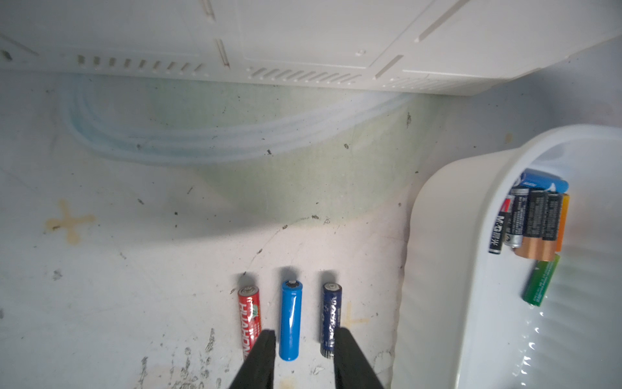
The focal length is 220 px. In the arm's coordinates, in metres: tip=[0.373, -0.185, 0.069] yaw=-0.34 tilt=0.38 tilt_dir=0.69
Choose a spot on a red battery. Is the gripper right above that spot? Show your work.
Red battery: at (249, 292)
Where the gripper would land: (289, 272)
Error right in the picture ≈ -0.026 m
Error up in the picture ≈ -0.006 m
Picture right, in the arm's axes = (cos(yaw), sin(yaw)) = (cos(-0.34), sin(-0.34)) = (0.943, -0.333)
Picture up, in the arm's axes = (-sin(yaw), cos(yaw)) = (0.333, 0.943)
Move = error right × picture right + error up × picture up = -0.026 × (0.943, -0.333) + (-0.006) × (0.333, 0.943) = (-0.027, 0.003) m
Target = tip + move = (0.373, -0.185) + (-0.027, 0.003) = (0.346, -0.182) m
Distance to move = √((-0.027)² + 0.003²) = 0.027 m
Lined up (within 0.02 m)? 0.027 ≥ 0.02, so no
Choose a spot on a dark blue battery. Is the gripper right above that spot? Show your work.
Dark blue battery: at (331, 308)
Where the gripper would land: (289, 272)
Error right in the picture ≈ 0.027 m
Error up in the picture ≈ -0.021 m
Picture right, in the arm's axes = (cos(yaw), sin(yaw)) = (cos(-0.34), sin(-0.34)) = (0.943, -0.333)
Picture up, in the arm's axes = (-sin(yaw), cos(yaw)) = (0.333, 0.943)
Move = error right × picture right + error up × picture up = 0.027 × (0.943, -0.333) + (-0.021) × (0.333, 0.943) = (0.018, -0.029) m
Target = tip + move = (0.373, -0.185) + (0.018, -0.029) = (0.391, -0.214) m
Distance to move = √(0.018² + (-0.029)²) = 0.034 m
Lined up (within 0.02 m)? 0.034 ≥ 0.02, so no
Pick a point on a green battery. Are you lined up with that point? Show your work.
Green battery: at (545, 266)
Where the gripper would land: (289, 272)
Error right in the picture ≈ 0.205 m
Error up in the picture ≈ -0.006 m, after correcting for the viewing angle (in raw pixels, the point is above the landing spot)
Picture right, in the arm's axes = (cos(yaw), sin(yaw)) = (cos(-0.34), sin(-0.34)) = (0.943, -0.333)
Picture up, in the arm's axes = (-sin(yaw), cos(yaw)) = (0.333, 0.943)
Move = error right × picture right + error up × picture up = 0.205 × (0.943, -0.333) + (-0.006) × (0.333, 0.943) = (0.191, -0.074) m
Target = tip + move = (0.373, -0.185) + (0.191, -0.074) = (0.564, -0.259) m
Distance to move = √(0.191² + (-0.074)²) = 0.205 m
Lined up (within 0.02 m)? 0.205 ≥ 0.02, so no
